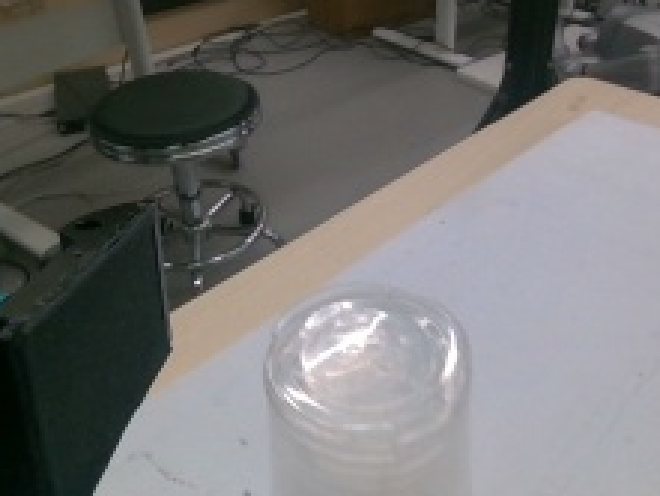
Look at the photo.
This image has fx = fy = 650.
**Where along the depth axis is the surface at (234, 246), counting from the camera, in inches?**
58.8

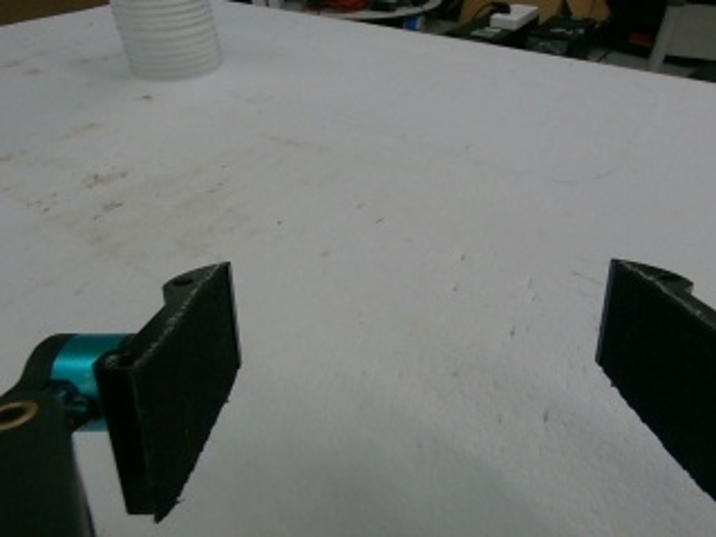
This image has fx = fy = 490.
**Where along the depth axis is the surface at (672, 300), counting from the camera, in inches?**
3.1

